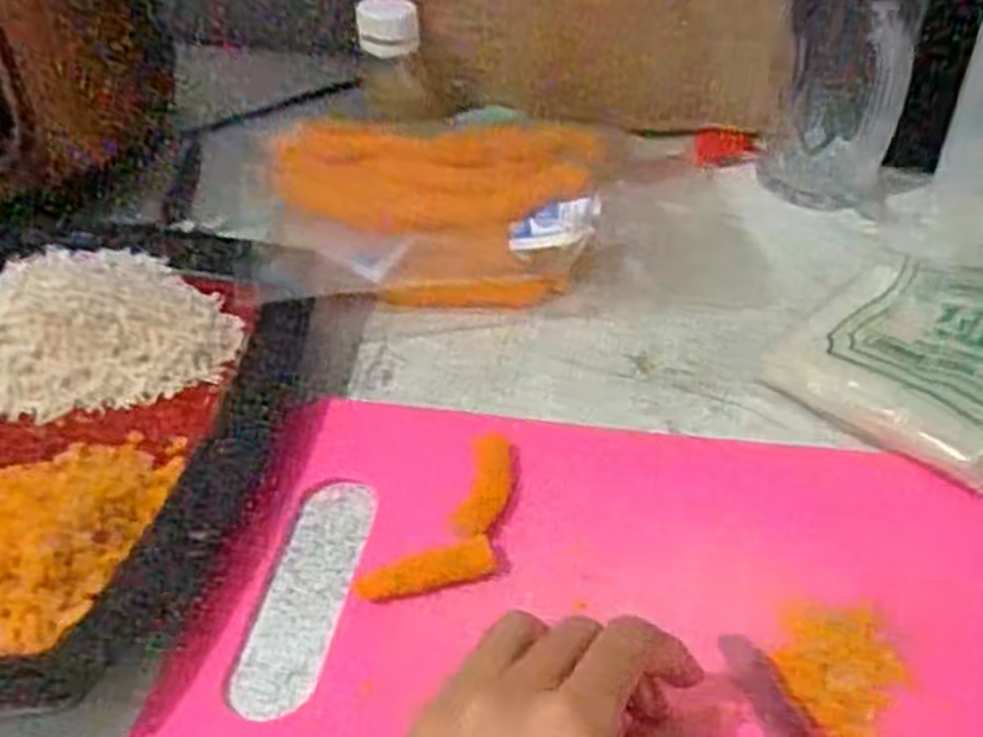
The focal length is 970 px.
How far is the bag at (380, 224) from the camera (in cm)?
49.4
